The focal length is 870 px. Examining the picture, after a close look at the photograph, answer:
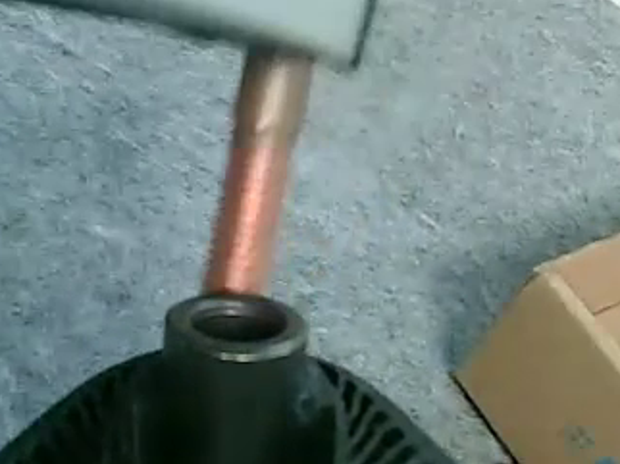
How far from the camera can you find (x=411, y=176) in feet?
1.058

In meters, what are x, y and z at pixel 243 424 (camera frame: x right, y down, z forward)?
(-0.008, 0.024, 0.108)

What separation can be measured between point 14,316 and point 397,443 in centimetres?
15.3

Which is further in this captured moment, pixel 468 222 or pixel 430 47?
pixel 430 47

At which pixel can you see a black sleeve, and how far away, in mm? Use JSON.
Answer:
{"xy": [224, 422], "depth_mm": 108}

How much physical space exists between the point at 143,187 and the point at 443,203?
0.111 m

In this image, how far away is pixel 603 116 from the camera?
0.394 metres

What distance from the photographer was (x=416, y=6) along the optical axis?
16.03 inches

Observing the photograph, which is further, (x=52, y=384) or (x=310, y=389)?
(x=52, y=384)

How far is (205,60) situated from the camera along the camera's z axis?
32.9 centimetres

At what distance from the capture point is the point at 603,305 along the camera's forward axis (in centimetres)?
29.5

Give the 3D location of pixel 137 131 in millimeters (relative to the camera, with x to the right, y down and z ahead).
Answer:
(-58, -34, 291)

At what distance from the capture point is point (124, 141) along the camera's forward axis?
286mm

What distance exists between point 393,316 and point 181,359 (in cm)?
17.1

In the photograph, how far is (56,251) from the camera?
0.248 meters

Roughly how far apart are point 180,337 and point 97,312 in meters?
0.138

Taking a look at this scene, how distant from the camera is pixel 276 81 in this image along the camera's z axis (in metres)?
0.113
